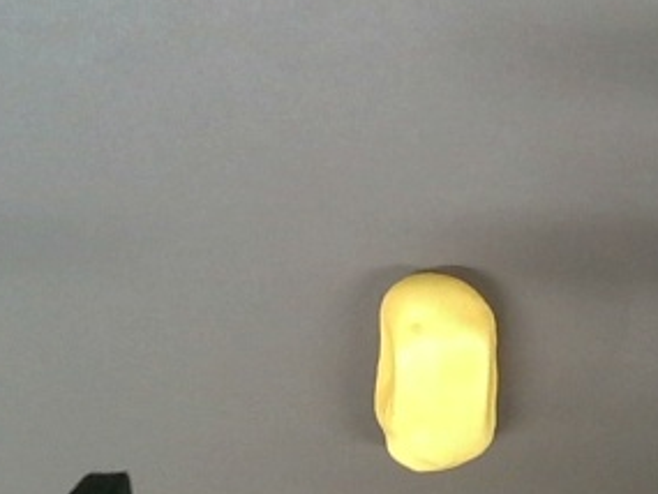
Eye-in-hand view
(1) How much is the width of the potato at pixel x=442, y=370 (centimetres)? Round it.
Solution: 5 cm
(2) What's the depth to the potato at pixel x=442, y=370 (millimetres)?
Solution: 382 mm
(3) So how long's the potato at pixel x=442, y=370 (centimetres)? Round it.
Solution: 9 cm
